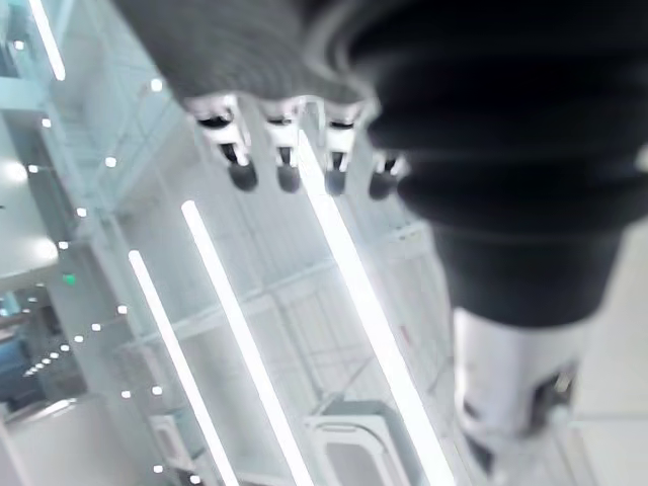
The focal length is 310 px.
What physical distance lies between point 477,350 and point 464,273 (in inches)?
0.79

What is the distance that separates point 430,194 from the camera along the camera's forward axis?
0.060 m

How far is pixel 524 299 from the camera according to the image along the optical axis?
0.062 m

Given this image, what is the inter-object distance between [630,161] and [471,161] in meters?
0.023

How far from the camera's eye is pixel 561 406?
10.7 centimetres

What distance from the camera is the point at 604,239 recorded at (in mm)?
56

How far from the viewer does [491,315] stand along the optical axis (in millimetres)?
68

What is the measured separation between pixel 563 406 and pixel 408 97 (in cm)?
12.1

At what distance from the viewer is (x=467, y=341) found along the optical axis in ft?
0.239

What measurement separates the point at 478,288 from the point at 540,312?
1.2cm

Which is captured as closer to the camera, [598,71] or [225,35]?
[598,71]

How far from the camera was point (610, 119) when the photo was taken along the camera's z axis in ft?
0.134

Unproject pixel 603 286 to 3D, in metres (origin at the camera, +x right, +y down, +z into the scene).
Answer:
(0.055, 0.007, 0.061)

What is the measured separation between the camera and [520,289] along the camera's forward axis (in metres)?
0.062

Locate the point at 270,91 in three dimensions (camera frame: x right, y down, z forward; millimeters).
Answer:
(-14, -35, 69)

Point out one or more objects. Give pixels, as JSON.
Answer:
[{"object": "ceiling lights", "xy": [239, 322]}]

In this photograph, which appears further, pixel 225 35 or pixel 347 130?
pixel 347 130
